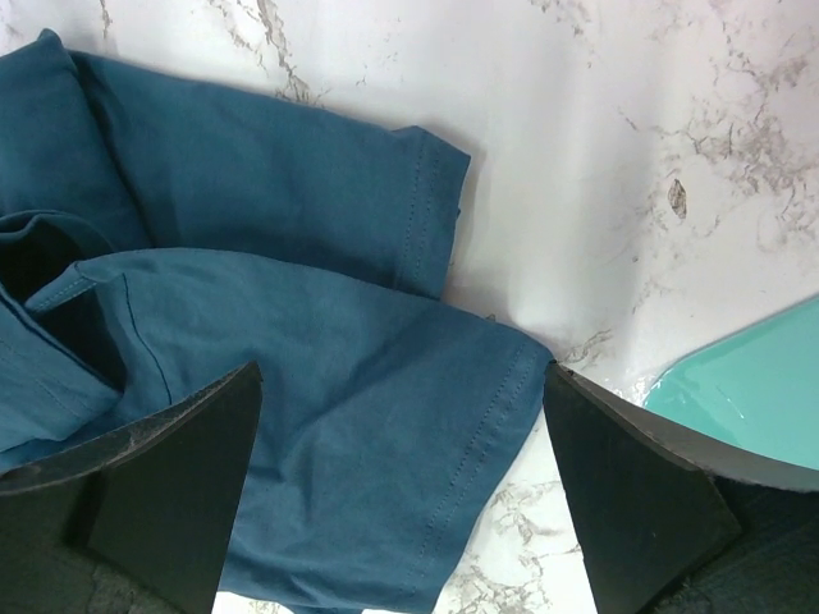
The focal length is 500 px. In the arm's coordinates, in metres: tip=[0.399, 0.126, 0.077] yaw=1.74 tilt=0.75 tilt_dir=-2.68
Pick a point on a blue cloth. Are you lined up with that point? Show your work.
Blue cloth: pixel (402, 397)
Going straight down, the gripper lands at: (431, 344)
Offset right in the image ≈ -0.011 m
Offset up in the image ≈ -0.021 m
Image right, in the arm's axes = (cos(yaw), sin(yaw)) = (cos(1.74), sin(1.74)) = (-0.168, 0.986)
Image up, in the arm's axes = (-sin(yaw), cos(yaw)) = (-0.986, -0.168)
Move = offset right × image right + offset up × image up = -0.011 × (-0.168, 0.986) + (-0.021) × (-0.986, -0.168) = (0.023, -0.007) m
Goal = tip + move = (0.399, 0.126) + (0.023, -0.007) = (0.422, 0.119) m
Distance to move = √(0.023² + (-0.007)²) = 0.024 m
Lined up (within 0.02 m)? 0.024 ≥ 0.02, so no
